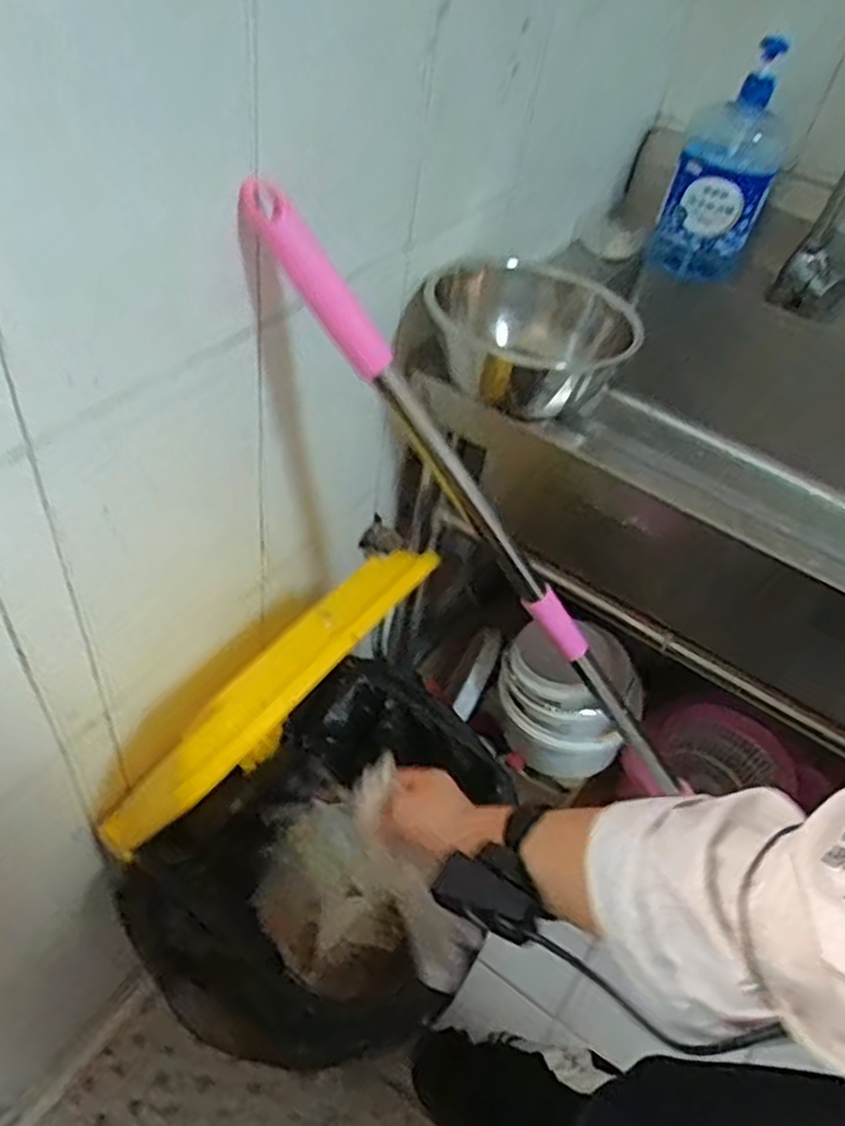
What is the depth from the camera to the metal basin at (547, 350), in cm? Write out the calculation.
Opposite edges: (429, 320), (640, 320)
Physical span parallel to the image plane ≈ 21.2 cm
Apparent span = 640 − 429 = 211 px
Focal length ≈ 780 px
Distance = focal length × physical span ÷ apparent span = 780 × 21.2 ÷ 211 = 78.4 cm
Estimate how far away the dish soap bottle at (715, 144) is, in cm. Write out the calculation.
Opposite edges: (775, 35), (688, 279)
Physical span parallel to the image plane ≈ 32.4 cm
Apparent span = √((775 − 688)² + (279 − 35)²) = 259 px
Distance = focal length × physical span ÷ apparent span = 780 × 32.4 ÷ 259 = 97.6 cm
